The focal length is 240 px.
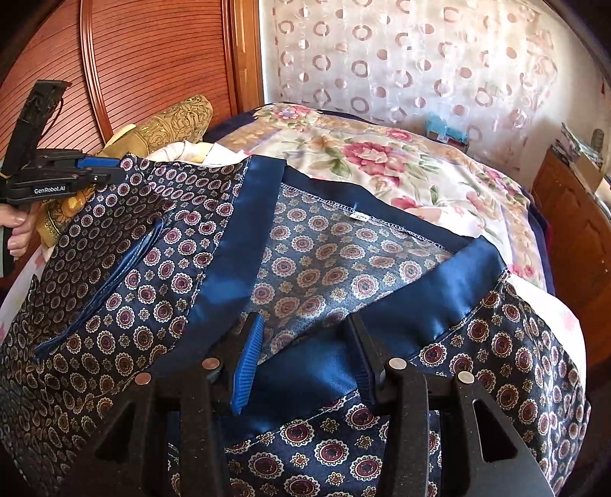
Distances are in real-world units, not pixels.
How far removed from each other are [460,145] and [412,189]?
3.260 ft

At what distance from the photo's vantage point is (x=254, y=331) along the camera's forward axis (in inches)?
3.75

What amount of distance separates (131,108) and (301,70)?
143.2 centimetres

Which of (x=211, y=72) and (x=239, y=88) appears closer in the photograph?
(x=211, y=72)

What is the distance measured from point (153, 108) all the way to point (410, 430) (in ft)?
3.43

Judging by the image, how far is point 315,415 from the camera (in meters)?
0.10

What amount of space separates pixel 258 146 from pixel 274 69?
144.2 centimetres

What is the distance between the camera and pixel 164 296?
0.13m

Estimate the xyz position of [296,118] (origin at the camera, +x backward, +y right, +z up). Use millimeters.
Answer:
(-947, -41, 646)

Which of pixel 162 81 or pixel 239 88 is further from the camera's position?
pixel 239 88

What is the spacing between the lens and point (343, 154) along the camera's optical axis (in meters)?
0.72

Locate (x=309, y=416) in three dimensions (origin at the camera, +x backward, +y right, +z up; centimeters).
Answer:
(-9.5, 0.2, -7.2)

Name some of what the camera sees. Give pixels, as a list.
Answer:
- ring-patterned curtain (412,65)
- navy medallion-print garment (160,268)

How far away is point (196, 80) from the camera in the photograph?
720 millimetres

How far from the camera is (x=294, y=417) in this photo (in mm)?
94

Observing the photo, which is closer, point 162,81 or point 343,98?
point 162,81

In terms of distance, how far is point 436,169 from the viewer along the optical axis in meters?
0.70

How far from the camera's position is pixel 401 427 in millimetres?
48
